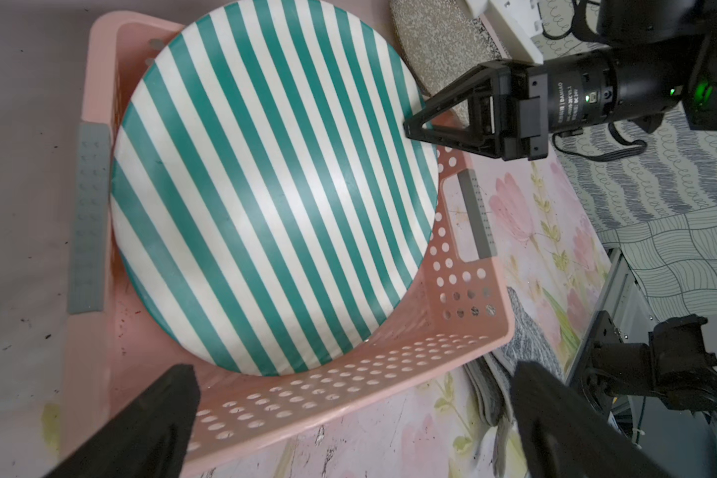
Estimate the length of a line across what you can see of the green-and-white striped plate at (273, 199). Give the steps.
Actual span ≈ 23.7 cm
Opposite edges: (228, 5), (316, 366)
Span in pixels = √((316 - 228)² + (366 - 5)²) = 372 px
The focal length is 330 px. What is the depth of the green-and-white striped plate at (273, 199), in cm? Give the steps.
Distance = focal length · actual span / span in pixels = 330 · 23.7 / 372 = 21.0 cm
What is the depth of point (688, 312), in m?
0.663
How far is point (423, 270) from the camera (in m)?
0.346
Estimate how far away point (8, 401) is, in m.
0.168
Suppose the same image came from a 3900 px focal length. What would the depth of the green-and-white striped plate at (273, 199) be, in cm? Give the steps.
Distance = focal length · actual span / span in pixels = 3900 · 23.7 / 372 = 248.5 cm
